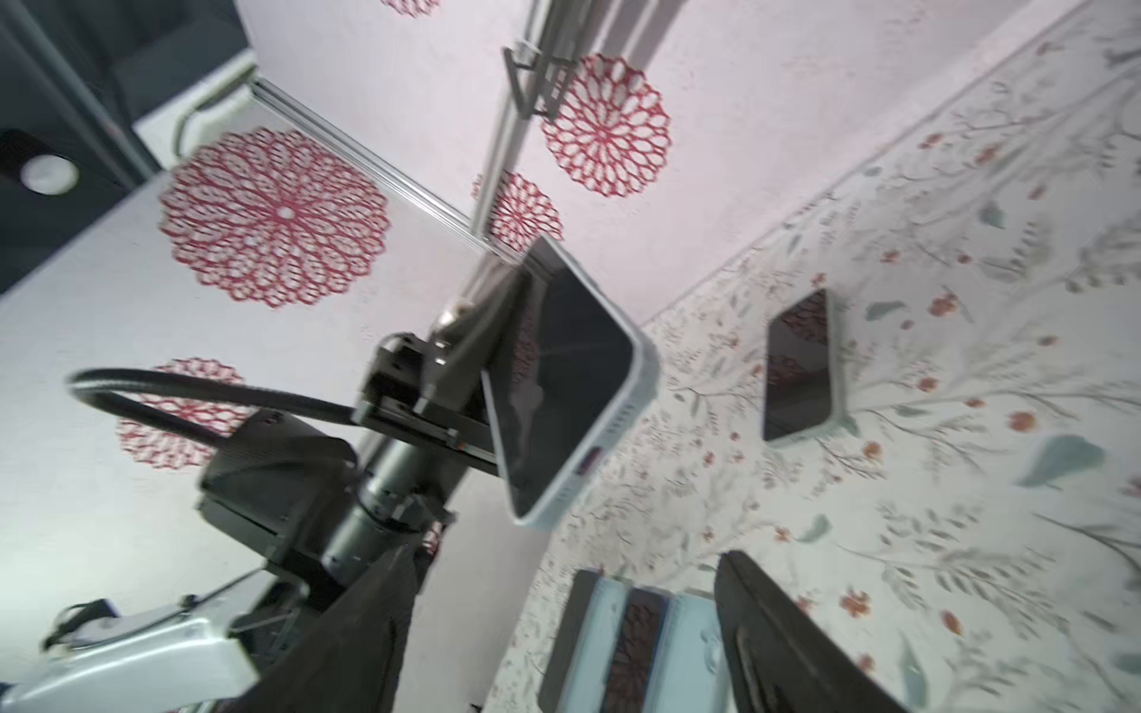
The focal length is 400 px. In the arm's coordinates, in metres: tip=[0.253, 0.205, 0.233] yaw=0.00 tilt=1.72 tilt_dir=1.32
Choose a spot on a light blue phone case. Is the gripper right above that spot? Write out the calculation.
Light blue phone case: pixel (642, 383)
Spot straight below the gripper: below the picture
Offset right in the picture: about 0.043 m
Offset up in the picture: about 0.025 m
Picture right, in the arm's axes = (cos(yaw), sin(yaw)) = (cos(0.00), sin(0.00)) = (1.000, 0.000)
Picture up, in the arm's axes = (-sin(yaw), cos(yaw)) = (0.000, 1.000)
Move = offset right * picture right + offset up * picture up = 0.043 * (1.000, 0.000) + 0.025 * (0.000, 1.000) = (0.043, 0.025) m
New position = tip + move = (0.253, 0.205) + (0.043, 0.025) = (0.296, 0.230) m
Distance to move = sqrt(0.043^2 + 0.025^2) = 0.050 m
Lined up (within 0.02 m)? 0.050 >= 0.02, so no
